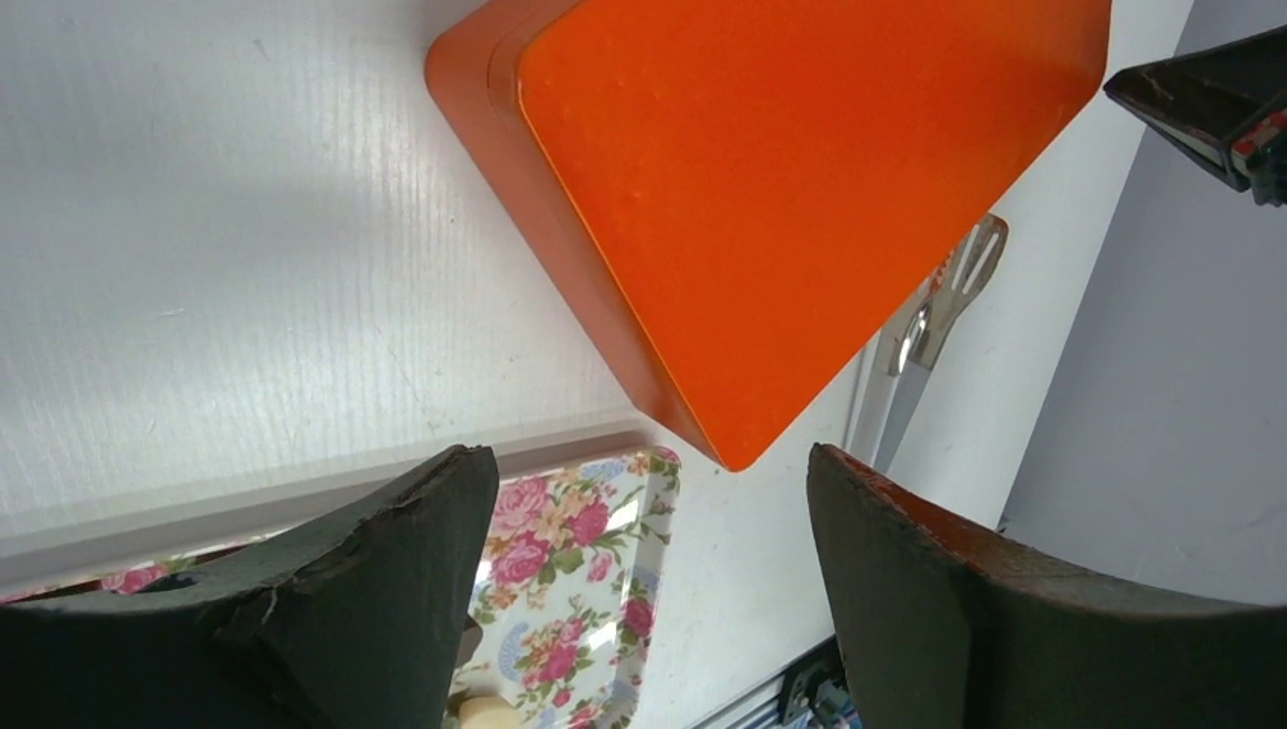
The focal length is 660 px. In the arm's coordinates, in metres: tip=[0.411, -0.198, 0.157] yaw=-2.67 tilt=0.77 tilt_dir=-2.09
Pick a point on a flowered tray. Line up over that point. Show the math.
Flowered tray: pixel (578, 538)
Spot straight below the gripper: (420, 286)
Offset right in the picture ~ 0.058 m
Offset up in the picture ~ -0.151 m
Picture right, in the arm's axes = (cos(yaw), sin(yaw)) = (cos(-2.67), sin(-2.67)) = (-0.891, -0.454)
Picture up, in the arm's axes = (-sin(yaw), cos(yaw)) = (0.454, -0.891)
Move = offset right * picture right + offset up * picture up = 0.058 * (-0.891, -0.454) + (-0.151) * (0.454, -0.891) = (-0.120, 0.108) m
Target = tip + move = (0.411, -0.198) + (-0.120, 0.108) = (0.291, -0.090) m
Distance to move = sqrt((-0.120)**2 + 0.108**2) = 0.161 m
Lined up already (within 0.02 m)? 0.161 >= 0.02, so no
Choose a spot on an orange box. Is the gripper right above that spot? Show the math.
Orange box: pixel (748, 155)
Spot straight below the gripper: (420, 286)
Offset right in the picture ~ 0.096 m
Offset up in the picture ~ 0.045 m
Picture right, in the arm's axes = (cos(yaw), sin(yaw)) = (cos(-2.67), sin(-2.67)) = (-0.891, -0.454)
Picture up, in the arm's axes = (-sin(yaw), cos(yaw)) = (0.454, -0.891)
Move = offset right * picture right + offset up * picture up = 0.096 * (-0.891, -0.454) + 0.045 * (0.454, -0.891) = (-0.065, -0.084) m
Target = tip + move = (0.411, -0.198) + (-0.065, -0.084) = (0.346, -0.282) m
Distance to move = sqrt((-0.065)**2 + (-0.084)**2) = 0.106 m
Lined up (within 0.02 m)? 0.106 >= 0.02, so no
